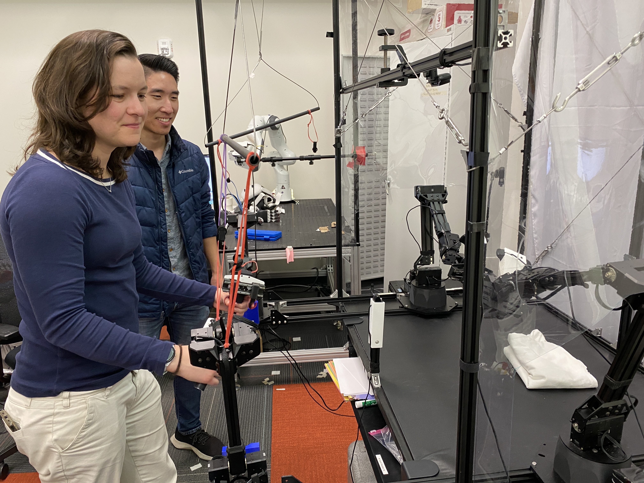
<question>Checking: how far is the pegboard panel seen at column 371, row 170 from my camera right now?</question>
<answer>359 centimeters, roughly.</answer>
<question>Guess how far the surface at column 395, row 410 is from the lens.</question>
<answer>Approximately 201 centimeters.</answer>
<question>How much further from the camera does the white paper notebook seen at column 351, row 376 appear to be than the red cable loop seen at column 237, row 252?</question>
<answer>It's 58 centimeters deeper.</answer>
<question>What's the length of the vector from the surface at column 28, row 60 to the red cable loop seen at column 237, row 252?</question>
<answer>Estimated: 370 centimeters.</answer>
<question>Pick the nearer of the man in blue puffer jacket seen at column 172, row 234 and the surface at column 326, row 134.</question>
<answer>The nearer one is the man in blue puffer jacket seen at column 172, row 234.</answer>
